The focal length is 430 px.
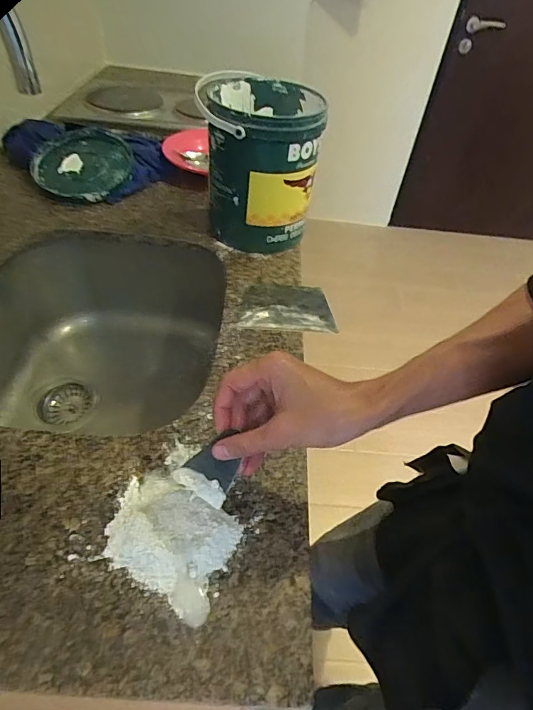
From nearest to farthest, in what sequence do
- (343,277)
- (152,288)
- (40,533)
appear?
1. (40,533)
2. (152,288)
3. (343,277)

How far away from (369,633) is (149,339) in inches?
22.68

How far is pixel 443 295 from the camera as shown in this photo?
6.795ft

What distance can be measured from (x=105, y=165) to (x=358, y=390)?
63.0cm

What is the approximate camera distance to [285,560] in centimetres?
36.4

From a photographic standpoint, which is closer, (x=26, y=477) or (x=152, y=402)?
(x=26, y=477)

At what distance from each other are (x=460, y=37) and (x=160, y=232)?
1.797m

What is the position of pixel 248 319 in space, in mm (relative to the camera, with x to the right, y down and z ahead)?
(-24, -48, 568)

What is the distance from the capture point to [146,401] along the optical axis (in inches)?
27.82

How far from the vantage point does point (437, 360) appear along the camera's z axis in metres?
0.334

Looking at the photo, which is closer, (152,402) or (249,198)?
(249,198)

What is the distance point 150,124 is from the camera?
93.5 centimetres

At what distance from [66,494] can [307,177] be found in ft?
1.655

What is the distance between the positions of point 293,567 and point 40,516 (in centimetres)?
22.2

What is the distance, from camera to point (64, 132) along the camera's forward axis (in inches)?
30.28

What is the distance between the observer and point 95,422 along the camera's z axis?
0.673 meters

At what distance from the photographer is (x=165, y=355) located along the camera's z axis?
802 millimetres

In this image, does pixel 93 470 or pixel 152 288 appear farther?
pixel 152 288

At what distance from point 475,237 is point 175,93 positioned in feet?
6.282

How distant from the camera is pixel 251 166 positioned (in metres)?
0.574

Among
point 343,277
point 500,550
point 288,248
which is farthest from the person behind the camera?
point 343,277

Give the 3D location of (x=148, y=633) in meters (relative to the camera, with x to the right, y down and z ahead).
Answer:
(-0.088, 0.208, 0.320)

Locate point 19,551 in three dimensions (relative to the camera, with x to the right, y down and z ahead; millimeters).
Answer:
(-201, 160, 348)
